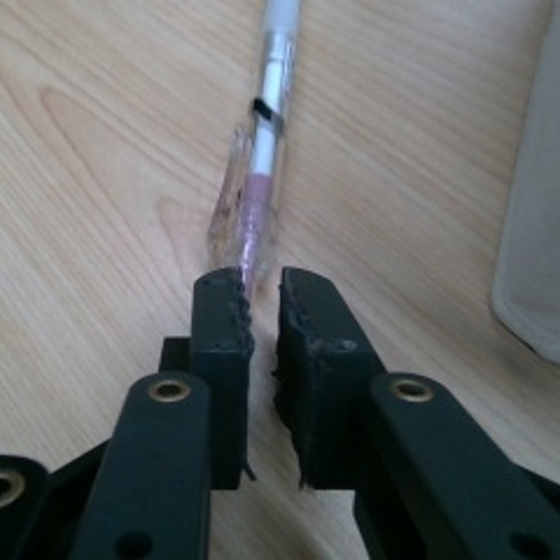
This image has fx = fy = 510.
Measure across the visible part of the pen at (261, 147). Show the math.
Actual size ≈ 1.5 cm
Opposite edges: (232, 143), (283, 150)
Size in pixels = √((283 - 232)² + (150 - 143)²) = 51 px
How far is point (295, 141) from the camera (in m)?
0.146
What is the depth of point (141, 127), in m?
0.149
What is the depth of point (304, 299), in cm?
8.5
